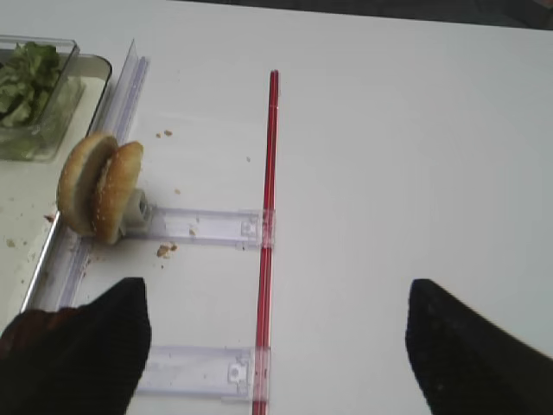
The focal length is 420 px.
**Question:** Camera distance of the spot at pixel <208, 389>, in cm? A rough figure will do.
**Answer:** 32 cm

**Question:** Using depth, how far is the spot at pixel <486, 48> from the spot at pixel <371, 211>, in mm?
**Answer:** 347 mm

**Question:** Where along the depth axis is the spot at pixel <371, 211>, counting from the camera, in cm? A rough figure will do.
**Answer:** 43 cm

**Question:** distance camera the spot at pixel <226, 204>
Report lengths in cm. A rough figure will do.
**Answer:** 42 cm

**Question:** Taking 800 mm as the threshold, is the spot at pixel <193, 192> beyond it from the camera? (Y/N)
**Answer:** N

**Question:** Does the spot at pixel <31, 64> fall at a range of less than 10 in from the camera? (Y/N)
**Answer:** N

